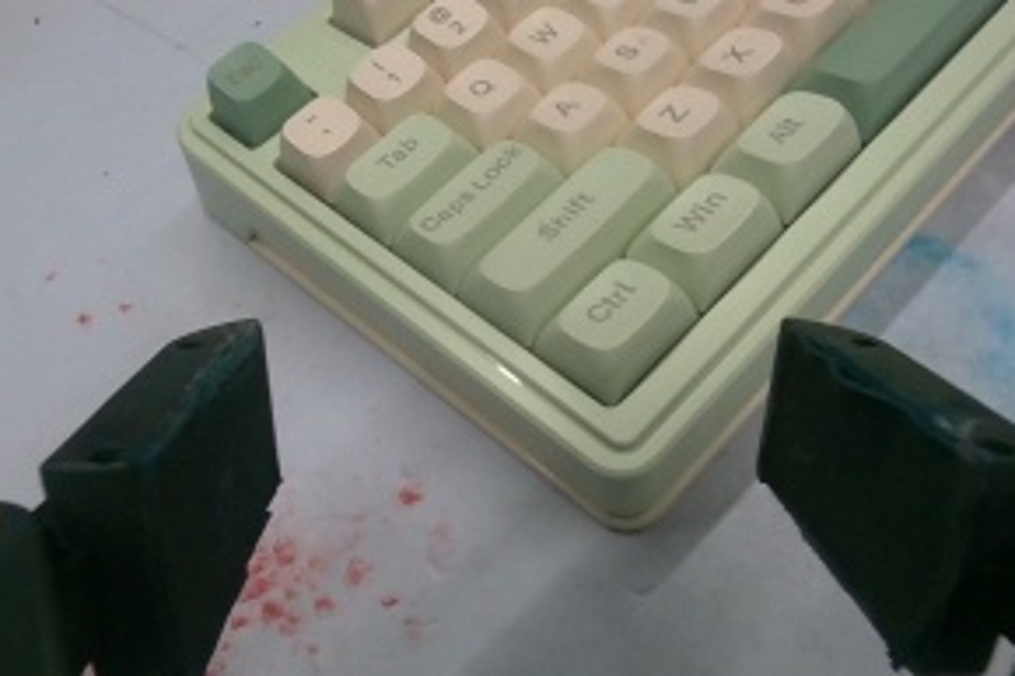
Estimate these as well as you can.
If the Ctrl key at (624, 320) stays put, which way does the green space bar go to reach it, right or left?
Left.
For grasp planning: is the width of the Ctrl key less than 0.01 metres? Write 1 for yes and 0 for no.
0
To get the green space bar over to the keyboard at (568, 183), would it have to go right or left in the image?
Left.
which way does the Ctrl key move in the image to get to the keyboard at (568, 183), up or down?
Up.
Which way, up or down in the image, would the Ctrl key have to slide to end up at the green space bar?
Up.
